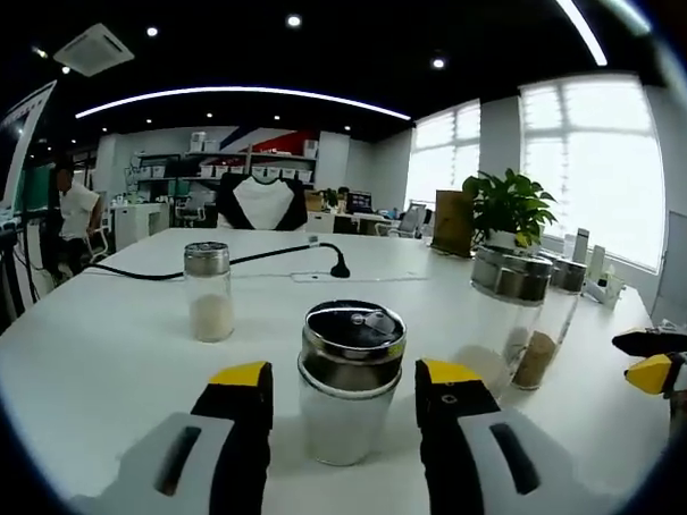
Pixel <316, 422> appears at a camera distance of 88 millimetres.
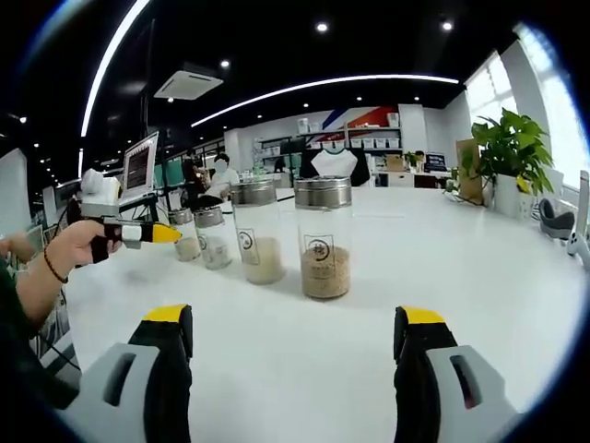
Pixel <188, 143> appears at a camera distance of 1932 millimetres.
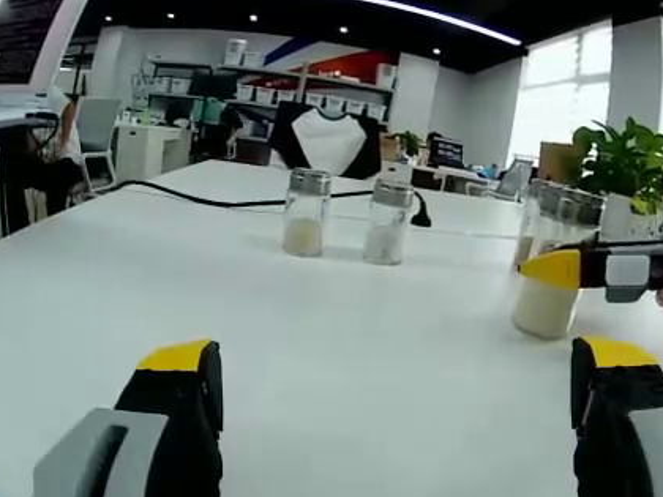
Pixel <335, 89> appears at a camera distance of 4766 millimetres.
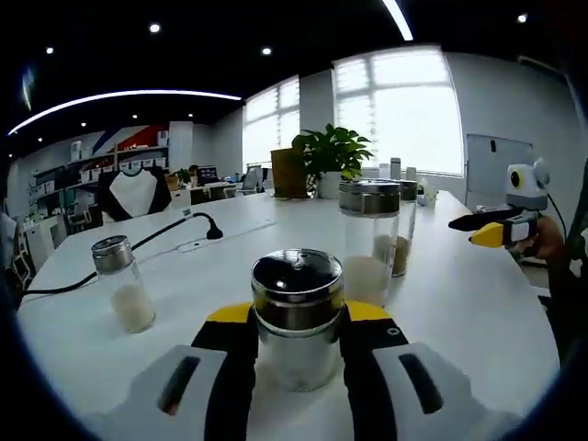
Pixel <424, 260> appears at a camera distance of 255 millimetres.
